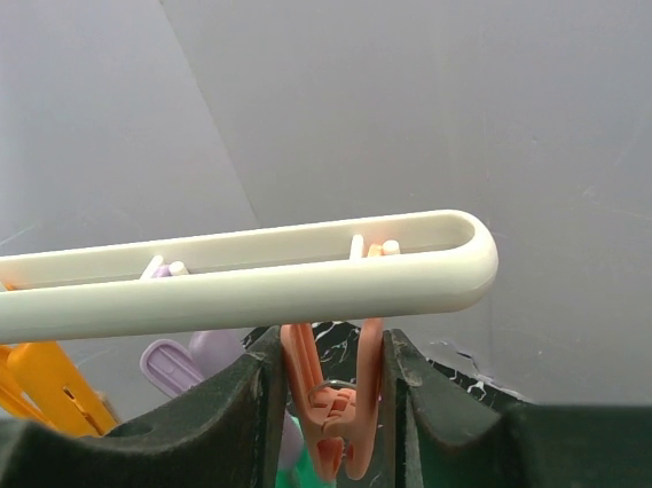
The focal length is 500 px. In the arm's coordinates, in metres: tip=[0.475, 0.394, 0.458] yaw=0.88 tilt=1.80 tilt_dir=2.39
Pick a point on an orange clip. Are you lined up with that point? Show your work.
Orange clip: pixel (336, 406)
Spot straight below the gripper: (333, 338)
Error right in the picture ≈ -0.002 m
Error up in the picture ≈ -0.017 m
Picture right, in the arm's axes = (cos(yaw), sin(yaw)) = (cos(0.88), sin(0.88)) = (0.637, 0.771)
Picture up, in the arm's axes = (-sin(yaw), cos(yaw)) = (-0.771, 0.637)
Move = error right × picture right + error up × picture up = -0.002 × (0.637, 0.771) + (-0.017) × (-0.771, 0.637) = (0.012, -0.012) m
Goal = tip + move = (0.475, 0.394) + (0.012, -0.012) = (0.487, 0.382) m
Distance to move = √(0.012² + (-0.012)²) = 0.017 m
Lined up (within 0.02 m)? 0.017 < 0.02, so yes
